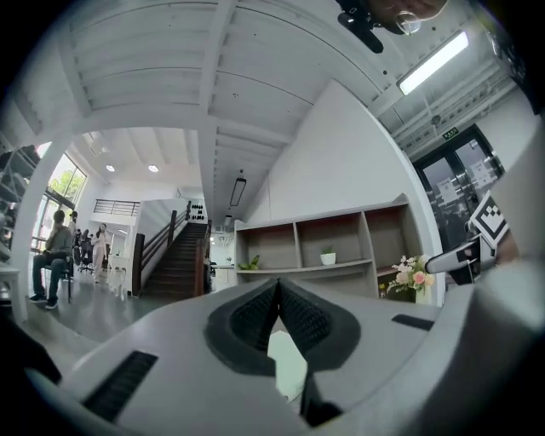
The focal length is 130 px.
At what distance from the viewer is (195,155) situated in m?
2.90

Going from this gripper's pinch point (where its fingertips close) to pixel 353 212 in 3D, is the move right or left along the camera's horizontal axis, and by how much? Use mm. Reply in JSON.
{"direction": "right", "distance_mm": 338}

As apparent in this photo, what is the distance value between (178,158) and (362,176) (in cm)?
407.0

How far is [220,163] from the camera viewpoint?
7.510 ft

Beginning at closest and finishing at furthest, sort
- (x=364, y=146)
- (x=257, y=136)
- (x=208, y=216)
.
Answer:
(x=364, y=146) < (x=257, y=136) < (x=208, y=216)

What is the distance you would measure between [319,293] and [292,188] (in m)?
1.69

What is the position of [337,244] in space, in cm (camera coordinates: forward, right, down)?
(61.2, 32.1, 14.4)

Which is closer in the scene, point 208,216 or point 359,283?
point 359,283

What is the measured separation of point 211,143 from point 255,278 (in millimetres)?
1940

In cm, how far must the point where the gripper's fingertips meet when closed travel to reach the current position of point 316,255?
57.9

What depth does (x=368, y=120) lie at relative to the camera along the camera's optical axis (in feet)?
2.32

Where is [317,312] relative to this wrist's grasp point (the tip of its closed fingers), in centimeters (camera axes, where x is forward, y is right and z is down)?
(-4.7, 1.7, 0.2)

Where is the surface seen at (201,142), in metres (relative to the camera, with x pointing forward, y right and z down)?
(1.594, -1.081, -1.096)

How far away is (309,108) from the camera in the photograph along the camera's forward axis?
1389mm

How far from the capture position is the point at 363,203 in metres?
0.79

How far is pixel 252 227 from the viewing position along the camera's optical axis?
2.094 ft

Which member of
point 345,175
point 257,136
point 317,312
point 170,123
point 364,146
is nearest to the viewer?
point 317,312

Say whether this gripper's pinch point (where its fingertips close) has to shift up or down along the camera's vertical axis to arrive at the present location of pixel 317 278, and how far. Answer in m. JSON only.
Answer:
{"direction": "down", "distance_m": 0.255}

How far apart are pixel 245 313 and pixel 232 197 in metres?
2.95

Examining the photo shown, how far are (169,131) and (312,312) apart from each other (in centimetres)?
371.1

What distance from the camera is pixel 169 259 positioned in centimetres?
292.2

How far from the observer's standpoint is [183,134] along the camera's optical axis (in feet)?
7.49

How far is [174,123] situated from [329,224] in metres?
2.03

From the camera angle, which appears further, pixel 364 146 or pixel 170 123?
pixel 170 123

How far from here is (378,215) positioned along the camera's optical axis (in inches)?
22.33

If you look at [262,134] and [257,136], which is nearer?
[262,134]

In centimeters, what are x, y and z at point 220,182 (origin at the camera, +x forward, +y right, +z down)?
(284.5, -128.6, -80.5)
